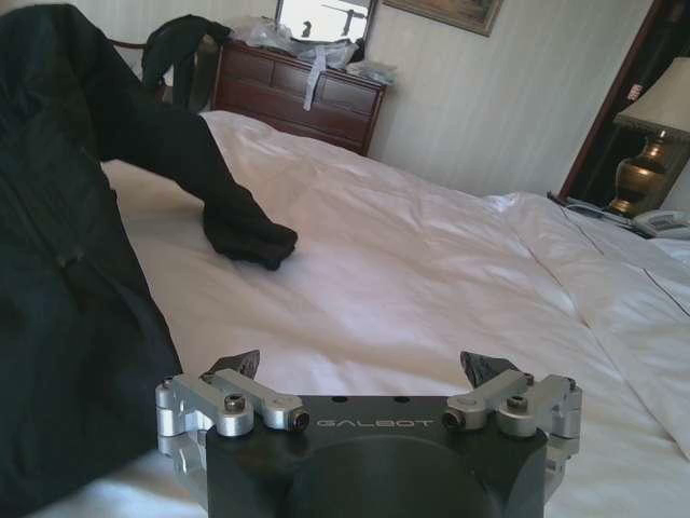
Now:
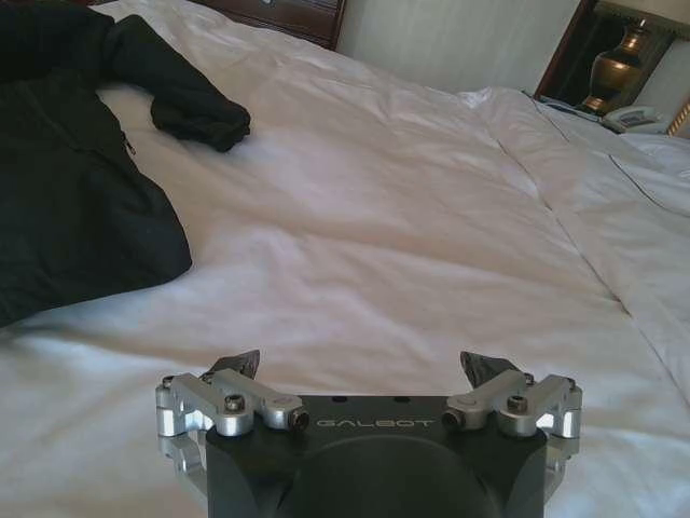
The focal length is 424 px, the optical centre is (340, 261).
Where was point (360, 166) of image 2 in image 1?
[396, 282]
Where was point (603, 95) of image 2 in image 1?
[628, 197]
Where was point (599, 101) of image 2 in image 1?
[626, 204]
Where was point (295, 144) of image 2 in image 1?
[334, 258]
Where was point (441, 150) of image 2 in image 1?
[474, 263]
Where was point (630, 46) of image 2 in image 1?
[652, 155]
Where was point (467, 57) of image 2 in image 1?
[492, 158]
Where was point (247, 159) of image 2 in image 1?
[289, 275]
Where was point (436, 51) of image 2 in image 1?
[462, 152]
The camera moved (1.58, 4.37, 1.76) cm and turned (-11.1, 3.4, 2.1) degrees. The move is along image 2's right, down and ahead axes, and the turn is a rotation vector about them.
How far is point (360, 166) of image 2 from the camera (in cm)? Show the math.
Match in image 1: (396, 282)
Lens distortion: small
Without the rotation = (396, 282) rotated by (11.1, -3.4, -2.1) degrees = (370, 198)
Parallax in y = 198 - 166 = 32 px
Pixels from centre = 198 - 261 = -63 px
Depth = (focal length × move down - pixels from centre × move ahead) / parallax = (424 × 4.37 - (-63) × 1.76) / 32 = (1852.88 - (-110.88)) / 32 = 1963.76 / 32 = 61.4 cm
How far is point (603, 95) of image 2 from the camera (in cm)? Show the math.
Match in image 1: (628, 197)
Lens distortion: small
Without the rotation = (628, 197) rotated by (11.1, -3.4, -2.1) degrees = (602, 103)
Parallax in y = 103 - 95 = 8 px, too small to triangulate
Depth ≈ 206.7 cm
